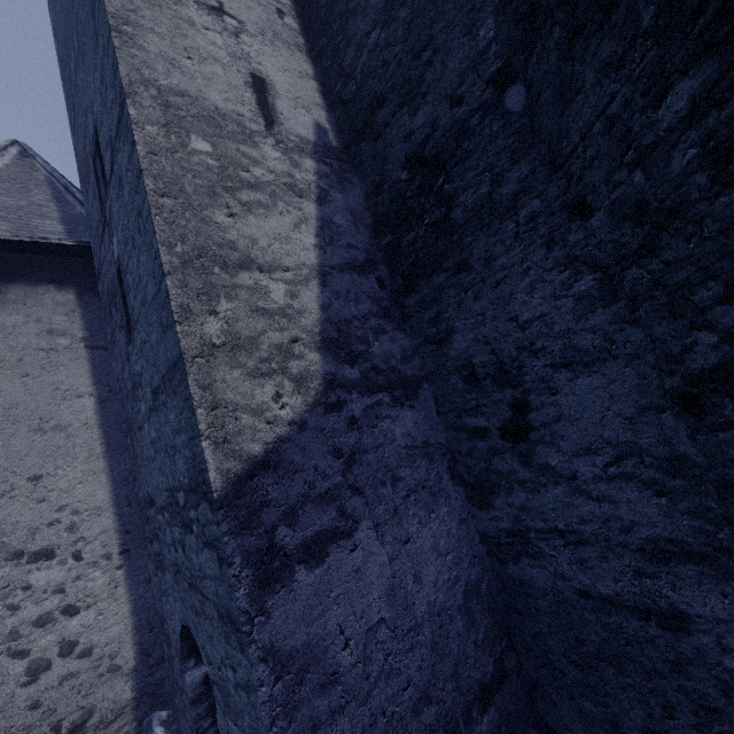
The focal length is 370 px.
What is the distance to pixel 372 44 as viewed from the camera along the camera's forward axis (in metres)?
4.17

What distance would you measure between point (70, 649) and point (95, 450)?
253 cm

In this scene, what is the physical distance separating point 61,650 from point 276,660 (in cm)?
441

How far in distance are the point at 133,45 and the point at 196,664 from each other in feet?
20.0

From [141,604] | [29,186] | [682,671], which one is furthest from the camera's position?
[29,186]

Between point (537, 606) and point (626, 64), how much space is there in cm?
415

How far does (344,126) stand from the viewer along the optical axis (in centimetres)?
468

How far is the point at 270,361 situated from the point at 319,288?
1.00 meters

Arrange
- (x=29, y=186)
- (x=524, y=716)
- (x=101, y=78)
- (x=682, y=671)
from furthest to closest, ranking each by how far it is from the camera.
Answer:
(x=29, y=186), (x=101, y=78), (x=524, y=716), (x=682, y=671)

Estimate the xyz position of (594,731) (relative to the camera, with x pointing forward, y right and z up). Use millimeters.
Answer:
(3152, 1955, -3128)

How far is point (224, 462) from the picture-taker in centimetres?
254

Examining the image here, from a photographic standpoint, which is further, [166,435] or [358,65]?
[358,65]

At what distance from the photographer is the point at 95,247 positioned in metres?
5.26

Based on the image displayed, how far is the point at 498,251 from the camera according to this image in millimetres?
3312

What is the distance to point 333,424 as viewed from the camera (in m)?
3.18

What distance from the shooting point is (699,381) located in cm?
220

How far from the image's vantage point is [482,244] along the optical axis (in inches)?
135

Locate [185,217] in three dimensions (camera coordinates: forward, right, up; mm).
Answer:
(2992, -1482, 1220)

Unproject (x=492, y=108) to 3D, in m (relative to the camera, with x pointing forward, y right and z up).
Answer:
(3.20, 1.10, 2.26)

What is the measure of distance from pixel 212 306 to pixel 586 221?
115 inches

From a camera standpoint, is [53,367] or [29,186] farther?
[29,186]

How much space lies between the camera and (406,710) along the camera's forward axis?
108 inches

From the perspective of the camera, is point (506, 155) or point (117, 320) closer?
point (506, 155)
